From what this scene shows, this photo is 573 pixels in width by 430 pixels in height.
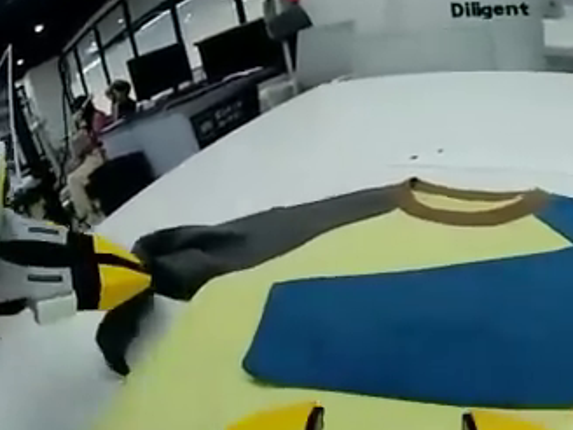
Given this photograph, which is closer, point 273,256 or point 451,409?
point 451,409

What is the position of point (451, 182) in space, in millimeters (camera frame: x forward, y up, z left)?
(338, 34, -162)

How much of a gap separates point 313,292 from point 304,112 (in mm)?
603

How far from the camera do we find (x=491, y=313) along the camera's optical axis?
182 mm

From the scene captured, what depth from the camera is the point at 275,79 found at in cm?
245.4

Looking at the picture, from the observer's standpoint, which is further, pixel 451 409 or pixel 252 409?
pixel 252 409

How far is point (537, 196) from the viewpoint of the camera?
264mm

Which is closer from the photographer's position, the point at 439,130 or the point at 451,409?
the point at 451,409

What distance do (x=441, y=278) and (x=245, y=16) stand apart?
387.9cm

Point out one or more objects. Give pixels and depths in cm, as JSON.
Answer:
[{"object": "folded blue sleeve", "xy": [495, 322], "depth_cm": 17.6}]

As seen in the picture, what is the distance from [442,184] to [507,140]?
143mm

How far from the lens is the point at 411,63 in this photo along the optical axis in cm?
99.3

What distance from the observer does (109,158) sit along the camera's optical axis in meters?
2.661

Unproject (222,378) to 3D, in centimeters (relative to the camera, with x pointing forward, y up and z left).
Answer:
(21.5, -10.0, 4.5)

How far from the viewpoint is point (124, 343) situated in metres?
0.279

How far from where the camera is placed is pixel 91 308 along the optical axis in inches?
8.89

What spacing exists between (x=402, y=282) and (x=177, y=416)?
172 millimetres

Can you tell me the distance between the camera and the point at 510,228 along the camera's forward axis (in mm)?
244
